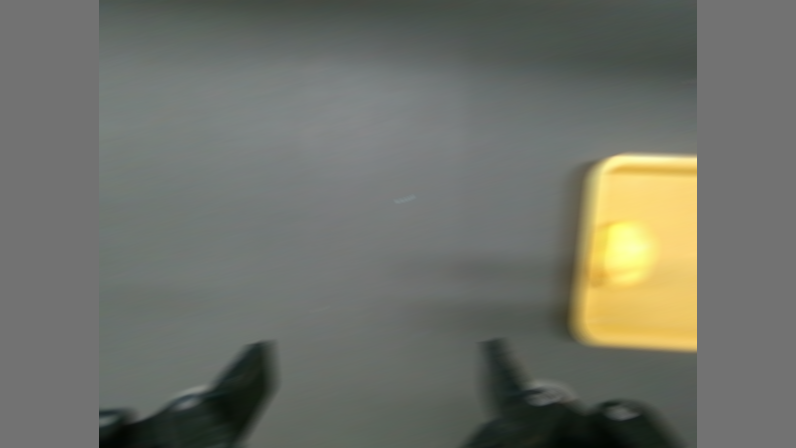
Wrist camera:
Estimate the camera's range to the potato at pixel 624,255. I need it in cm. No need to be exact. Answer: ~46 centimeters.
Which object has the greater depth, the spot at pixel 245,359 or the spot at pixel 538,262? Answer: The spot at pixel 538,262.
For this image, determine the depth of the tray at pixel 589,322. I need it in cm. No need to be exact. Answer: ~52 centimeters.
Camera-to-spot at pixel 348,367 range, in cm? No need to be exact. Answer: ~57 centimeters.
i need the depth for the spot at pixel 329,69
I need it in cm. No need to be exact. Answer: ~50 centimeters.
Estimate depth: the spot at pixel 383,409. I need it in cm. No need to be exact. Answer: ~57 centimeters.
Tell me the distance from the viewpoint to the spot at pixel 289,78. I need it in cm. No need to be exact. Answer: ~51 centimeters.
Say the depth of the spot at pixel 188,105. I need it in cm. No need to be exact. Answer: ~52 centimeters.
